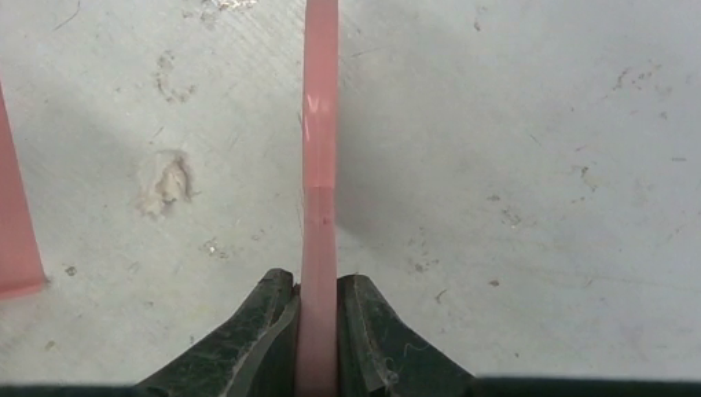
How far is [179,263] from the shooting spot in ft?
0.999

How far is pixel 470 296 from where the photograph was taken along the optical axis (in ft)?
1.043

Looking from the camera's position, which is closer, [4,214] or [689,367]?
[4,214]

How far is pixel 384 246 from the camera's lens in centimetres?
31.1

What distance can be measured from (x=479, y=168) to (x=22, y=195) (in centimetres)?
23.2

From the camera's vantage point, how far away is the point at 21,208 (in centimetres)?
29.4

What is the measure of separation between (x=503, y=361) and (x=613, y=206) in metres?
0.101

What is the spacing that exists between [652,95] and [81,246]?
0.301m

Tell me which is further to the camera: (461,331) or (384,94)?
(461,331)

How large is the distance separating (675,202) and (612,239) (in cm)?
3.8

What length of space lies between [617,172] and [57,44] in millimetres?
289

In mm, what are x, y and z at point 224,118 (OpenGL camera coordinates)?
(-63, 40, -295)

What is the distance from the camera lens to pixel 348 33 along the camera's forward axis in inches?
11.54

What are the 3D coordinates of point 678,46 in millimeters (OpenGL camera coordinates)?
(165, 77, -305)

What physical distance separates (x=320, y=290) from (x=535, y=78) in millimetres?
224

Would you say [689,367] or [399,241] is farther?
[689,367]

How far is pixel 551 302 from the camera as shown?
0.322 m

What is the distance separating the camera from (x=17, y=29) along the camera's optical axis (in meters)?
0.282

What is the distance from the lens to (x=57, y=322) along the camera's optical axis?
0.305 meters

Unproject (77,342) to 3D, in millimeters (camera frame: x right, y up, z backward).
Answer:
(-144, -76, -307)

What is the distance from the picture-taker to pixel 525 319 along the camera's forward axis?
1.057 feet
